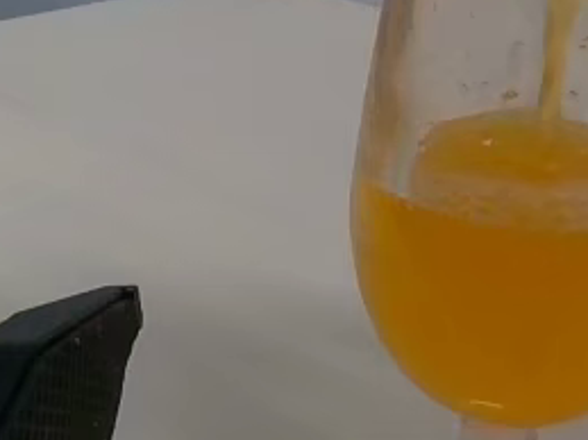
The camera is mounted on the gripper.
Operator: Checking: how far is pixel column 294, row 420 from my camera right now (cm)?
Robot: About 30.2cm.
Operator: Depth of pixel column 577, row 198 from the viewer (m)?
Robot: About 0.147m.
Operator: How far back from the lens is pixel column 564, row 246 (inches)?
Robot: About 5.9in.
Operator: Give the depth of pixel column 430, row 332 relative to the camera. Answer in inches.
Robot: About 6.5in.
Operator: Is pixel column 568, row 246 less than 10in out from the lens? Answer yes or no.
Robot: Yes.
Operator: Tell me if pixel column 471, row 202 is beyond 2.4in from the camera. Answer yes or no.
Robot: Yes.
